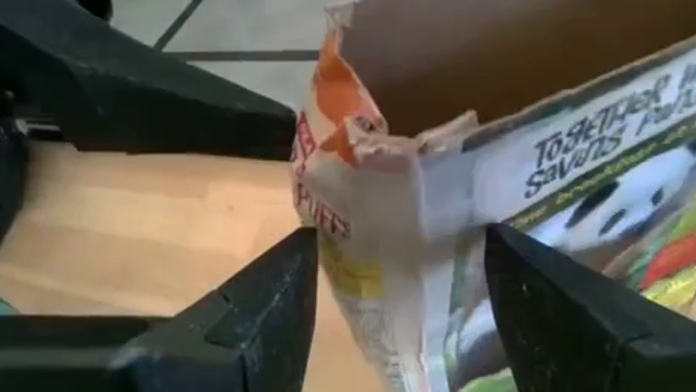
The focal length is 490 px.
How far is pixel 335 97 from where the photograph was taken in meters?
0.094

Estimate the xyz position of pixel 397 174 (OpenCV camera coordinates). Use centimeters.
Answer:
(0.9, -0.4, 8.5)

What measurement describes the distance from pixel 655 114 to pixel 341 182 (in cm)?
7.2

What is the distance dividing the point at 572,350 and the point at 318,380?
28.0 centimetres

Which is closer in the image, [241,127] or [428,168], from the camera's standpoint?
[428,168]

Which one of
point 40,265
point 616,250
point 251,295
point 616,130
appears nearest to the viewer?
point 251,295

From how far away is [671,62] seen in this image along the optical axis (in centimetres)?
9.6

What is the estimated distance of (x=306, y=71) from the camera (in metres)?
1.943

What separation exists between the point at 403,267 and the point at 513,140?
36 mm

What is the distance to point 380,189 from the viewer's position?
0.089 m

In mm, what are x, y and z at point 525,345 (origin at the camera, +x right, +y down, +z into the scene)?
(33, 28, 93)

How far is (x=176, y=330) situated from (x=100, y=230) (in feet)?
1.463

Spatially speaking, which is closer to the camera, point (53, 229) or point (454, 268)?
point (454, 268)

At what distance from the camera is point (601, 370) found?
6.9cm

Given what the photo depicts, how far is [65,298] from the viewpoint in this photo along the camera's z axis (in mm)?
419

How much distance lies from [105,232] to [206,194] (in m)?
0.098

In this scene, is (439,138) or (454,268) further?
(454,268)

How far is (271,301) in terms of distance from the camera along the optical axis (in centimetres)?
7.1

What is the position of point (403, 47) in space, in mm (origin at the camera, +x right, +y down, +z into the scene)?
(14, -38, 123)

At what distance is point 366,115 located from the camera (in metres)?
0.088

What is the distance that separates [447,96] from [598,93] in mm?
52

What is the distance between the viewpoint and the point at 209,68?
211.6cm

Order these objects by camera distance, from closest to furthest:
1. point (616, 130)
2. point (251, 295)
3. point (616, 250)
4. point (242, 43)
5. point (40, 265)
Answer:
point (251, 295)
point (616, 130)
point (616, 250)
point (40, 265)
point (242, 43)
